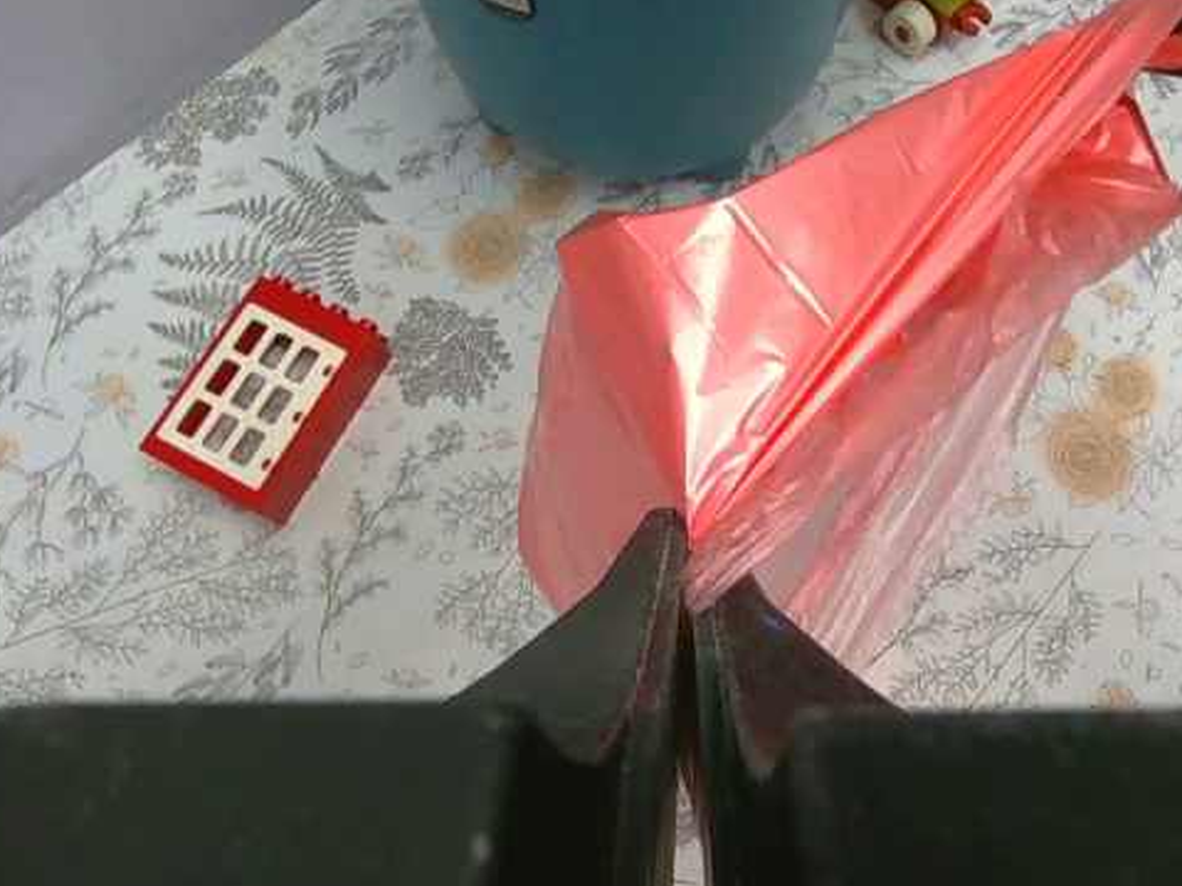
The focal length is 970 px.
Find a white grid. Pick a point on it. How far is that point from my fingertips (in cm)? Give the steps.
Where the fingertips would meet: at (687, 538), depth ≈ 14.9 cm
White grid: at (247, 425), depth ≈ 42.8 cm
Forward = object depth - fingertip depth = 42.8 - 14.9 = 27.9 cm
Right of the fingertips ≈ -19.8 cm
Down from the fingertips ≈ -1.6 cm
Total distance = sqrt(forward^2 + right^2 + down^2) = sqrt(27.9^2 + (-19.8)^2 + (-1.6)^2) = 34.2 cm
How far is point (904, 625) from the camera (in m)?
0.442
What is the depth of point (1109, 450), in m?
0.468
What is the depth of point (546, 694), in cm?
7.9
